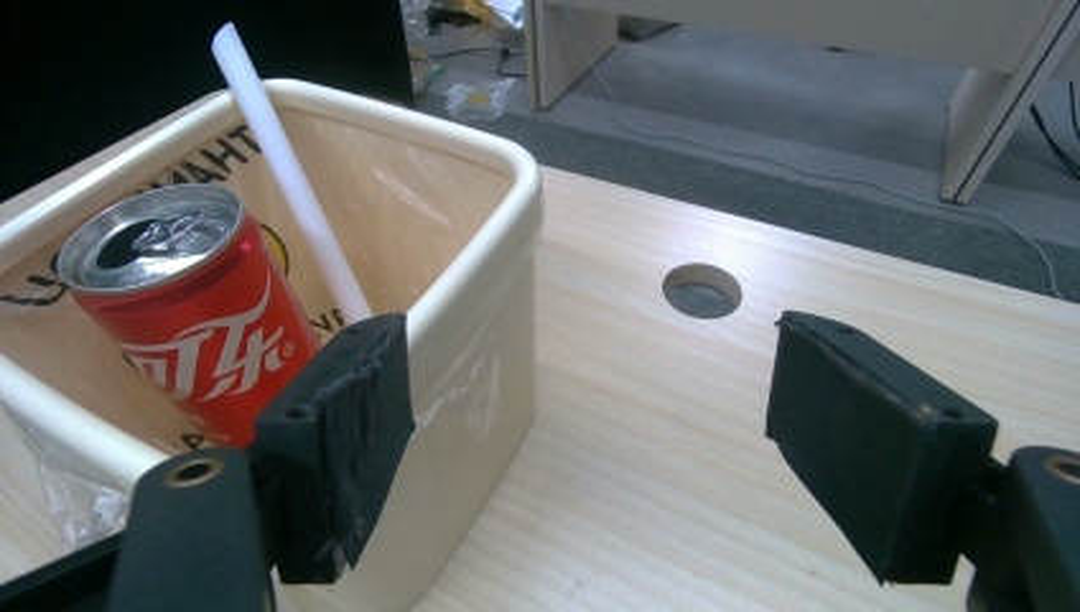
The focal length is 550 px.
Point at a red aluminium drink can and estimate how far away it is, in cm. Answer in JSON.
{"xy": [169, 274], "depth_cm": 15.9}
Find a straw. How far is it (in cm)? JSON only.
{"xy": [230, 54], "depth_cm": 21.7}
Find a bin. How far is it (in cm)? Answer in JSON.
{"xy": [426, 184], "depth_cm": 24.3}
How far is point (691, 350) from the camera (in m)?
0.325
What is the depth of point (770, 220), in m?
1.401
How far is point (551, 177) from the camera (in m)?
0.452
